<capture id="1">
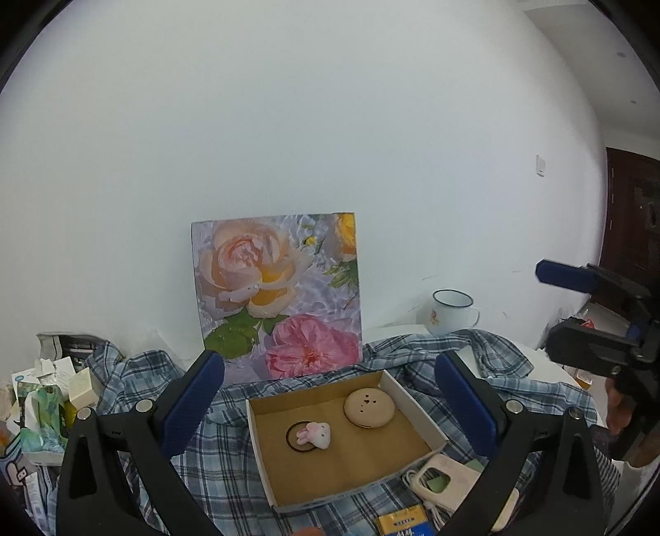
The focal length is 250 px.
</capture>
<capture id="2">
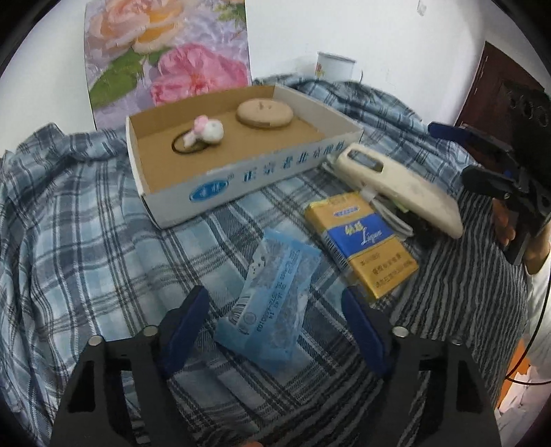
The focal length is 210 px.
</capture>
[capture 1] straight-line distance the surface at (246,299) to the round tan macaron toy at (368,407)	0.271 m
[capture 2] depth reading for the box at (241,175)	0.156 m
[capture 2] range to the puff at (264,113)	0.257 m
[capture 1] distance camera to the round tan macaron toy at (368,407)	0.362 m
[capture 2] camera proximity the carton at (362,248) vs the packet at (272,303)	the packet
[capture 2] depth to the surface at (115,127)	0.243 m
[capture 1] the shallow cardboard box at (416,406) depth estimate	0.333 m
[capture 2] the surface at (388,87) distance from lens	0.715 m
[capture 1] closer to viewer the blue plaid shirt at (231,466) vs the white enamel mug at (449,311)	the blue plaid shirt
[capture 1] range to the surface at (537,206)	0.781 m
